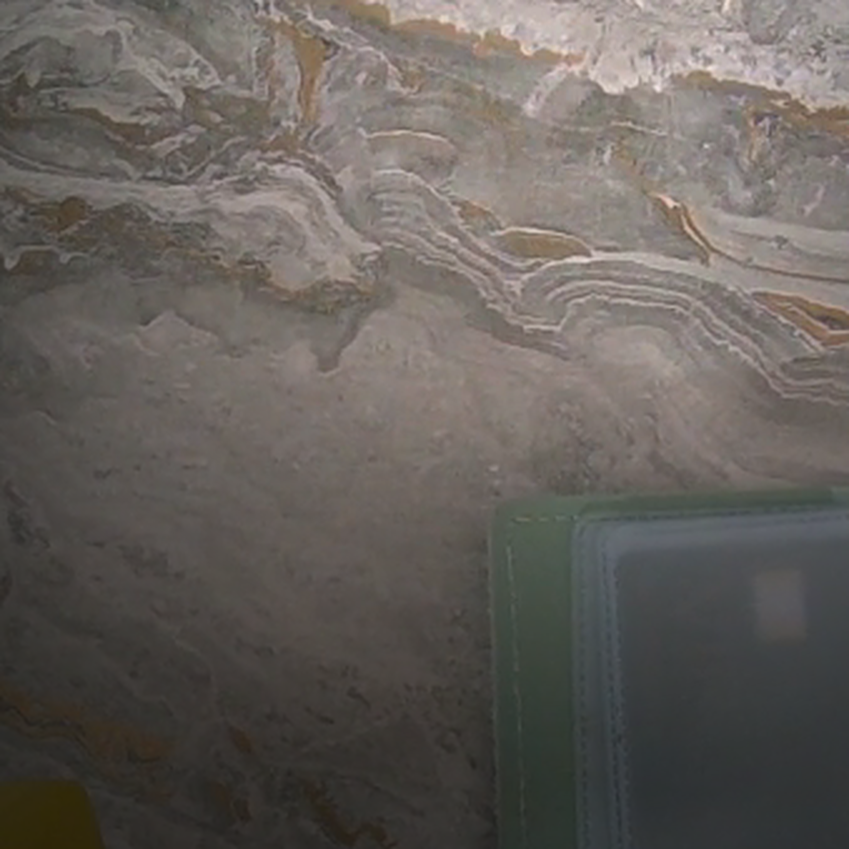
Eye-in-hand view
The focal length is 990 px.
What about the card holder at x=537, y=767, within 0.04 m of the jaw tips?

No.

